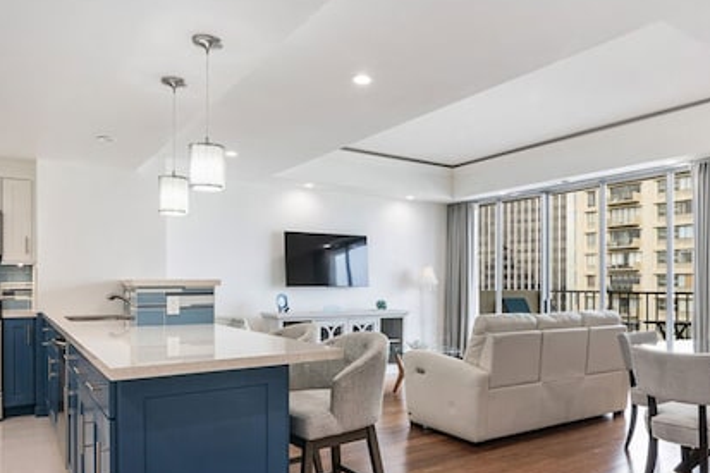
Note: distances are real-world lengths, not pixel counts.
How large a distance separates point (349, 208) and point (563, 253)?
3052mm

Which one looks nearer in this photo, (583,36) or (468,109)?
(583,36)

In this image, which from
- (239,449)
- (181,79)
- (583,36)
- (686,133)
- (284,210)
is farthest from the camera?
(284,210)

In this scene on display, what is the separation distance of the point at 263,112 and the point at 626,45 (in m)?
2.63

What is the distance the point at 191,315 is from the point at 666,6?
13.8ft

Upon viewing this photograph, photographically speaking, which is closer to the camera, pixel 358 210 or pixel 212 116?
pixel 212 116

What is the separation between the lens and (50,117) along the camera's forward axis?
425 cm

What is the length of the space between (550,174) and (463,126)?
144 cm

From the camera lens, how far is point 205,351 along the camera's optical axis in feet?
7.77

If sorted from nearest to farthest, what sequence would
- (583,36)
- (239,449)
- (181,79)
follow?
(239,449), (583,36), (181,79)

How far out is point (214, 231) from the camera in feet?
23.4

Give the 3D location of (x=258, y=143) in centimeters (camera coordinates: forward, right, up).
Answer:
(520, -84, 81)

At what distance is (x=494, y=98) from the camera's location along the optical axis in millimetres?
5308

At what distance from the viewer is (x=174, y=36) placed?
290cm

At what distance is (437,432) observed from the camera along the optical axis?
449 cm

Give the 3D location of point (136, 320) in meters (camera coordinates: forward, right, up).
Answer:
(4.92, -1.83, -0.73)

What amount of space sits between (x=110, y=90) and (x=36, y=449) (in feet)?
8.81

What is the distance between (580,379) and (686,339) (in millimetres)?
2560

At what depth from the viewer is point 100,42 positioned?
2.98m

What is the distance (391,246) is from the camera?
27.8 ft

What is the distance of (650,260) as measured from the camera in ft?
21.2

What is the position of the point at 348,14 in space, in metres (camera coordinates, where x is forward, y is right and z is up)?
(2.74, -0.02, 1.02)

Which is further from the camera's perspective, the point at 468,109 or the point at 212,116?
the point at 468,109
